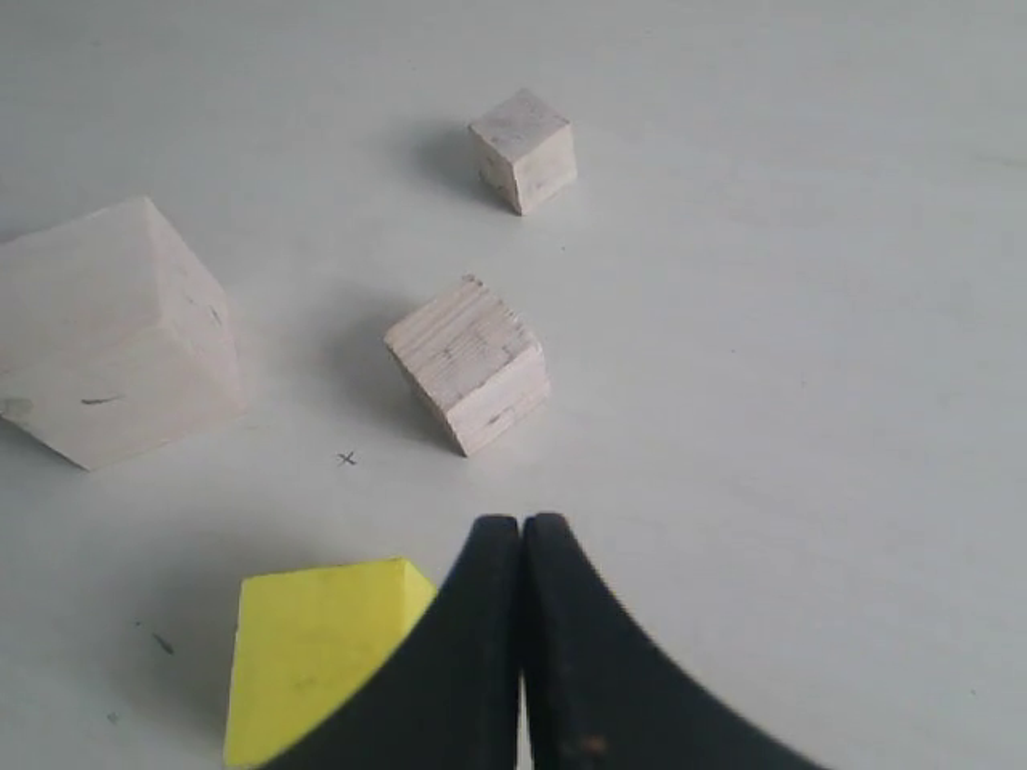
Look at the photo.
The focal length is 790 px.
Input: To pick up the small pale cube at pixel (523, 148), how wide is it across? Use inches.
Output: Around 2.2 inches
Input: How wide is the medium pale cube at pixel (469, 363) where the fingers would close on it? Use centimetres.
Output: Around 5.2 centimetres
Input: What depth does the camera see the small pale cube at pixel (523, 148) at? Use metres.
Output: Around 0.394 metres
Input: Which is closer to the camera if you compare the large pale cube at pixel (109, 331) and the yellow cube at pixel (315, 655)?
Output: The yellow cube
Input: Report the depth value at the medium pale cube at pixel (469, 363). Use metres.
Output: Around 0.324 metres
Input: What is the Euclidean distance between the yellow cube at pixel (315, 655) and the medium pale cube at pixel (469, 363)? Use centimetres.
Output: Around 12.3 centimetres
